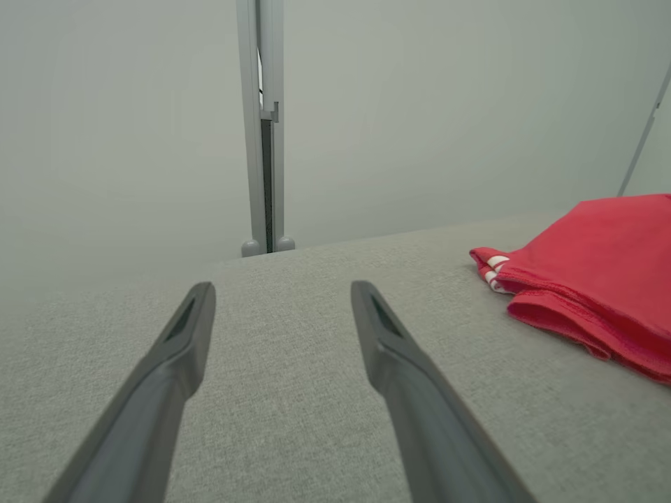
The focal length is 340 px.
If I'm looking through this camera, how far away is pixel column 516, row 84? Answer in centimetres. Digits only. 79.2
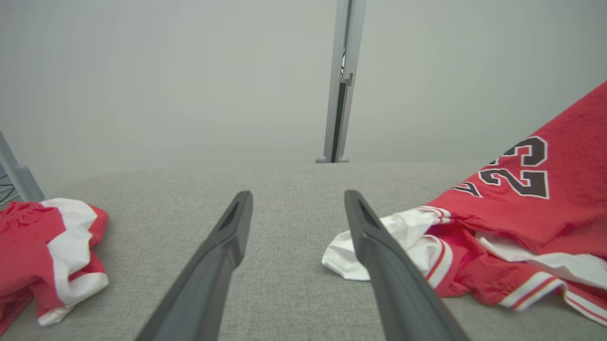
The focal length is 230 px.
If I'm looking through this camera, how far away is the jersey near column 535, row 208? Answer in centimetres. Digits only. 26.1
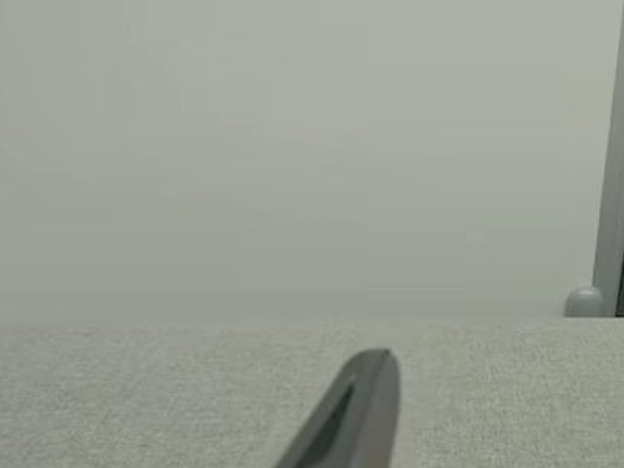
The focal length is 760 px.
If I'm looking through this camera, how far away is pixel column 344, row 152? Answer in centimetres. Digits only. 74.0
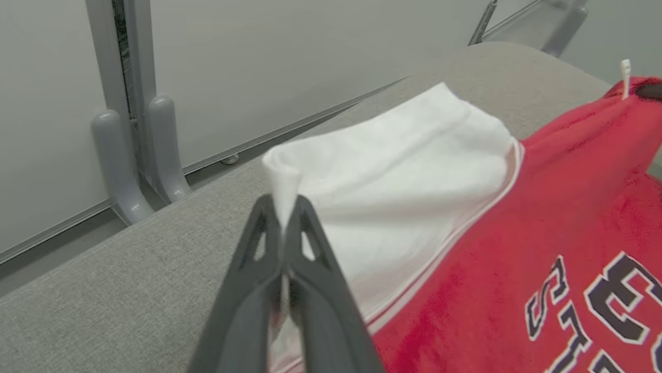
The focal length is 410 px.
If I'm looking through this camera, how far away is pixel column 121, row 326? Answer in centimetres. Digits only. 22.2
